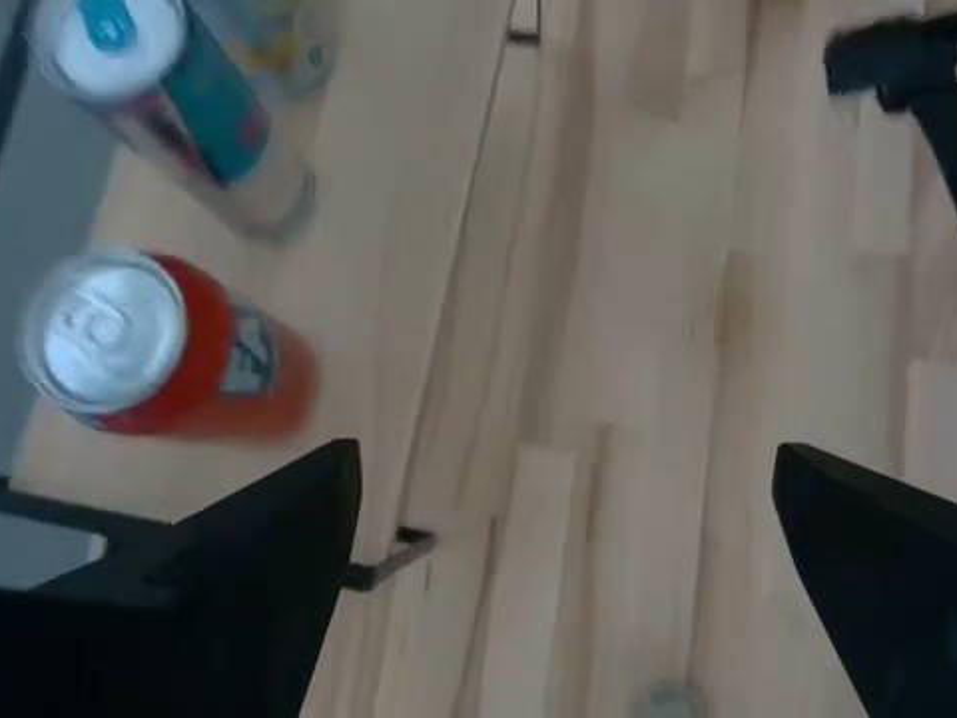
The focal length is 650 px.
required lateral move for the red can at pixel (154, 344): left
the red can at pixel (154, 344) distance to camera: 8.1 inches
